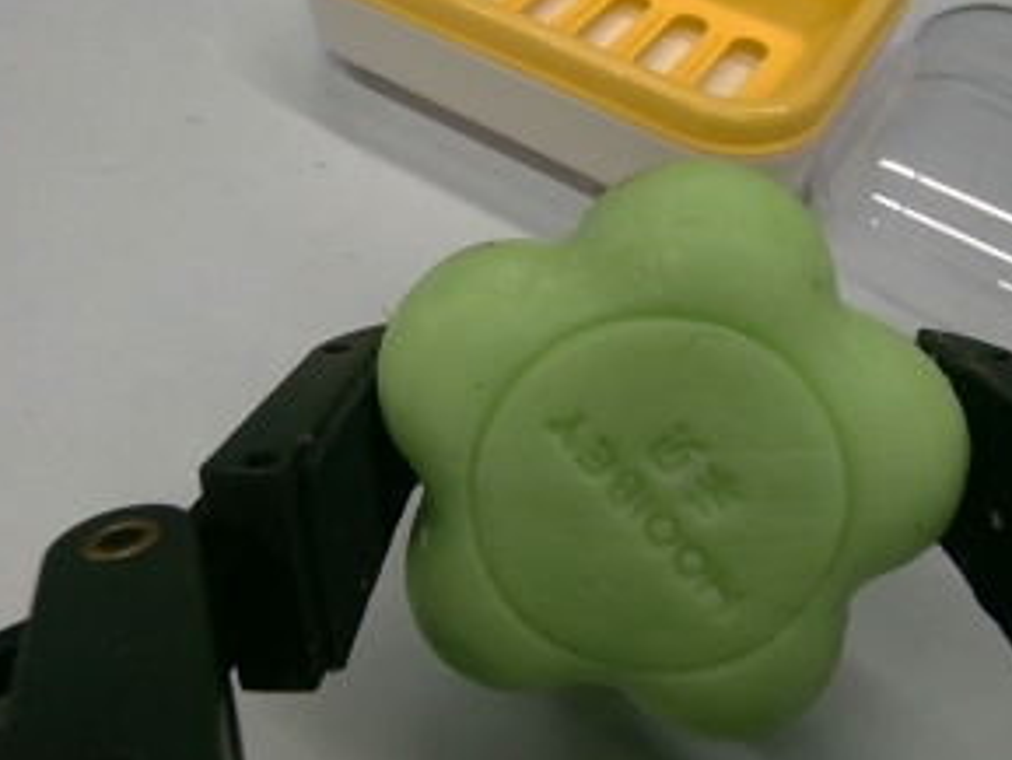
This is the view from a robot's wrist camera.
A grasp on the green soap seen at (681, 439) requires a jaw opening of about 0.051 m.
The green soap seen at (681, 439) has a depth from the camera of 0.068 m.
